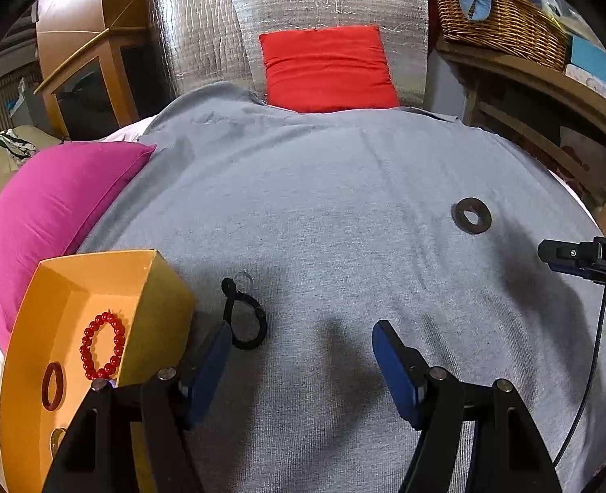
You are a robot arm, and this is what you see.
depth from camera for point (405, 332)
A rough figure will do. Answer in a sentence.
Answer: The camera is separated from point (405, 332) by 151 millimeters.
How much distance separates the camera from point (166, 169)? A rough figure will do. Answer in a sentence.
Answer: From the viewpoint of this photo, point (166, 169) is 361 millimeters away.
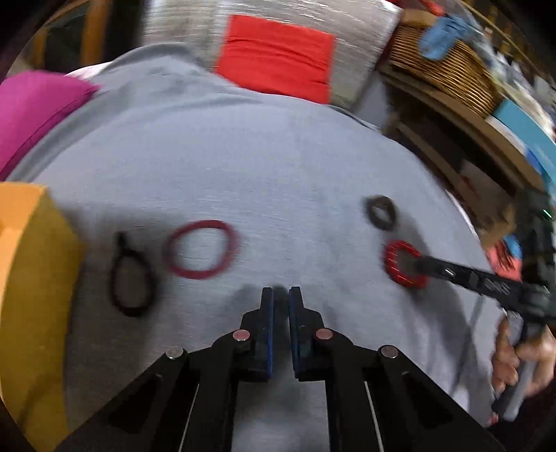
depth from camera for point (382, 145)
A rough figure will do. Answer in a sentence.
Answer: The camera is separated from point (382, 145) by 434 millimeters.
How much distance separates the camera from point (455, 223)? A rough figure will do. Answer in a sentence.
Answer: From the viewpoint of this photo, point (455, 223) is 322 millimeters away.
